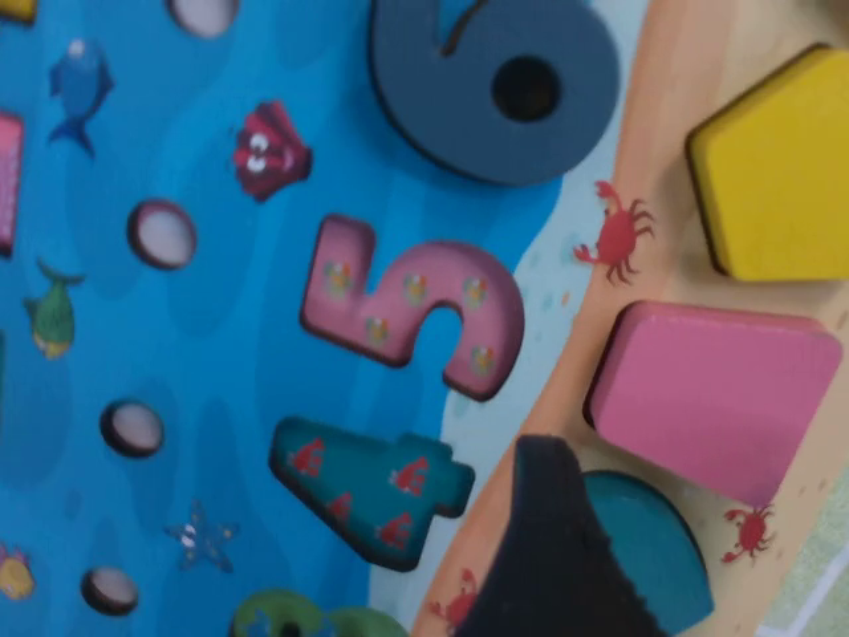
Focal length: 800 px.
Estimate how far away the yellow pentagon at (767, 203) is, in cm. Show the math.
Actual size ≈ 3.1 cm
Edge pixels: (767, 76), (767, 280)
Size in the image = 280 − 76 = 204 px
Distance = focal length × actual size / size in the image = 800 × 3.1 / 204 = 12.2 cm
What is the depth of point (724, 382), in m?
0.136
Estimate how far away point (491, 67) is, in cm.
12.1
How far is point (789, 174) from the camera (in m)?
0.123
